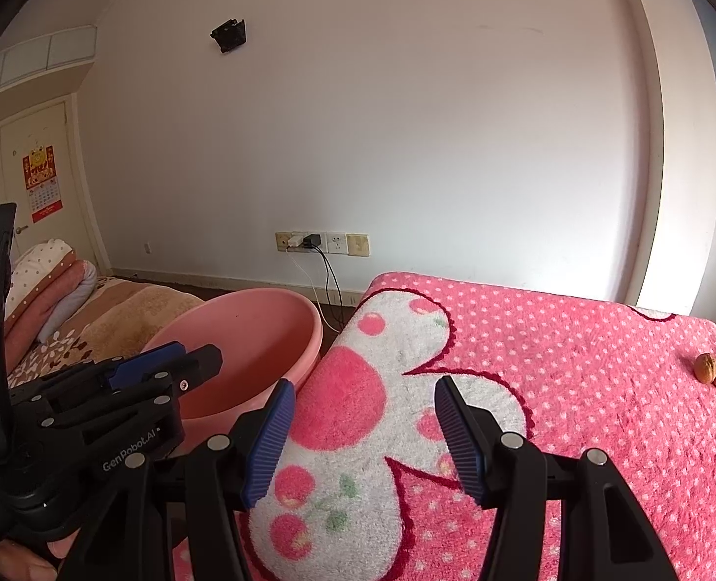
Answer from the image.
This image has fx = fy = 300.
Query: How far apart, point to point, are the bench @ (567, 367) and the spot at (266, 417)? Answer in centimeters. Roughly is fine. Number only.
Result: 27
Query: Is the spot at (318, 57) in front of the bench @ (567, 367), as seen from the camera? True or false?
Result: false
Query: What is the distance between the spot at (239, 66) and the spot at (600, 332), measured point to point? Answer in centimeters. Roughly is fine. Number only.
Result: 140
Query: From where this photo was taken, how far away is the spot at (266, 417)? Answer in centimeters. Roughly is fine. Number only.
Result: 9
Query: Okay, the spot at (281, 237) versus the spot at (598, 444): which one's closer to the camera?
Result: spot at (598, 444)
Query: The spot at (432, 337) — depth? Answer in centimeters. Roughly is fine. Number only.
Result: 30
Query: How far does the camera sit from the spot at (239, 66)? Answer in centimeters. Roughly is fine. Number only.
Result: 93
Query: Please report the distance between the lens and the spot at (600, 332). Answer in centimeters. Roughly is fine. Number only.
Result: 26
